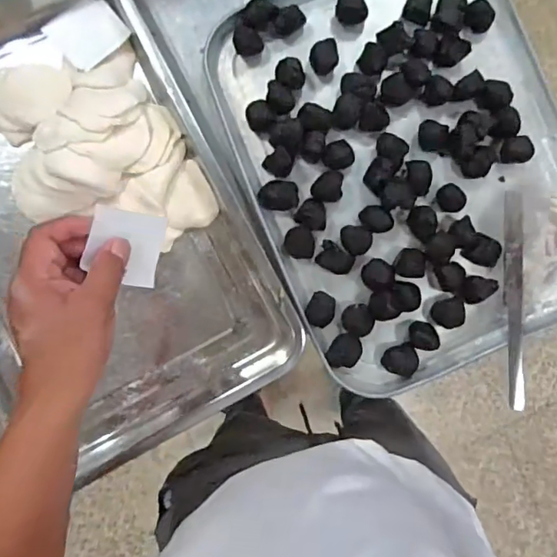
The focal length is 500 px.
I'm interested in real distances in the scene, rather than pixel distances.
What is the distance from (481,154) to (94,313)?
1.360 feet

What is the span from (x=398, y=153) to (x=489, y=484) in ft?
3.958

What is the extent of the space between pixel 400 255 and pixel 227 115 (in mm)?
249

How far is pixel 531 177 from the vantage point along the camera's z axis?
549 mm

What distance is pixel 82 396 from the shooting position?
39.8 cm

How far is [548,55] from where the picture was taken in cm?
131.8

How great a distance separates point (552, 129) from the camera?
0.551 m

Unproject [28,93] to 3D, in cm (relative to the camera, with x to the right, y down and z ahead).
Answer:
(-27.1, -20.3, 54.8)

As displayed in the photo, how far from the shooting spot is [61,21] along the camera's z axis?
552 mm

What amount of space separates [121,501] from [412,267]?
1.202 metres

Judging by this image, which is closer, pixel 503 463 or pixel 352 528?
pixel 352 528

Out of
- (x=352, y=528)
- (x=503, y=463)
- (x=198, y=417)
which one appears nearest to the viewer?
(x=352, y=528)

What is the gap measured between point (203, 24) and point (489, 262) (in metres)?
0.418

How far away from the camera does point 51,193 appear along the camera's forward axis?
53.1 cm

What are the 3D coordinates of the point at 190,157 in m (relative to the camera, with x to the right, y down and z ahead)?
(-0.096, -0.135, 0.551)

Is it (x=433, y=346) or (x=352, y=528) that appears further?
(x=433, y=346)

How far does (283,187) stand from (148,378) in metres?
0.251

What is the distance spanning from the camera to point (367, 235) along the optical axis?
53.2 centimetres

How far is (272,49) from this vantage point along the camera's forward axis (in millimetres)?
553

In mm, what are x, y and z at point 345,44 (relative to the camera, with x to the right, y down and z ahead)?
(77, -268, 549)

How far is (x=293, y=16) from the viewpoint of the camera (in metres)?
0.532

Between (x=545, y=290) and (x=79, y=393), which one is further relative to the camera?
(x=545, y=290)

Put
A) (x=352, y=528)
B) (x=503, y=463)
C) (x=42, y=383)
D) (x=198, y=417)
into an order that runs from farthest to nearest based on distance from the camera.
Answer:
(x=503, y=463) → (x=198, y=417) → (x=42, y=383) → (x=352, y=528)
